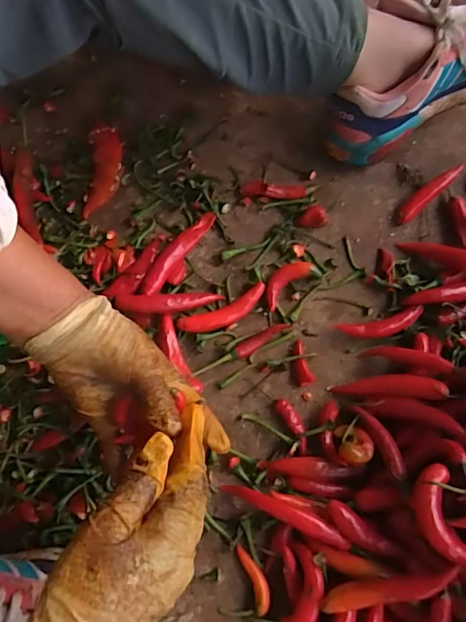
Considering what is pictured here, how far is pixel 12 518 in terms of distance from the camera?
1.477 ft

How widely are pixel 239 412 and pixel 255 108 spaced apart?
33.8 centimetres

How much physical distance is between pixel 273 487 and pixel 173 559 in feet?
0.61

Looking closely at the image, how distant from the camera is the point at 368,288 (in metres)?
0.51

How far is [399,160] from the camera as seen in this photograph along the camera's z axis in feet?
1.80

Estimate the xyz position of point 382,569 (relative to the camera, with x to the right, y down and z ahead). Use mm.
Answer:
(122, 210, 428)

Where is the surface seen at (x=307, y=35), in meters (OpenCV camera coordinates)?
(0.062, -0.230, 0.408)

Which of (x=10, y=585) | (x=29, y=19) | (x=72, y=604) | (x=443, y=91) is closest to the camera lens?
(x=72, y=604)

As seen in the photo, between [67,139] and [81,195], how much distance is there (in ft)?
0.23

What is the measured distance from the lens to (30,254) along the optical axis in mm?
340

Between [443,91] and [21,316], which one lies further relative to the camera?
[443,91]

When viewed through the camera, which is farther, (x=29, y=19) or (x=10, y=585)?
(x=10, y=585)

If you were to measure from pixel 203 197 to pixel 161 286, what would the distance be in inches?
4.18

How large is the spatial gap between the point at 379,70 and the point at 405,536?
15.95 inches

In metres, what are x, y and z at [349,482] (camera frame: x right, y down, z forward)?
(0.103, 0.151, 0.457)

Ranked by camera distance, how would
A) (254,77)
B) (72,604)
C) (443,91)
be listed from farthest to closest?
1. (443,91)
2. (254,77)
3. (72,604)

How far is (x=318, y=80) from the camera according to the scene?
443 millimetres

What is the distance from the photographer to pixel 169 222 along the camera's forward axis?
0.53 m

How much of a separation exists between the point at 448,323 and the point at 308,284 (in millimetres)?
139

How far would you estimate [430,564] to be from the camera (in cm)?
41.7

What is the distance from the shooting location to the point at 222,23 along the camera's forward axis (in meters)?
0.37

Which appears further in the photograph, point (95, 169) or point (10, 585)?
point (95, 169)

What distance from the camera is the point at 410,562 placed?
16.48 inches
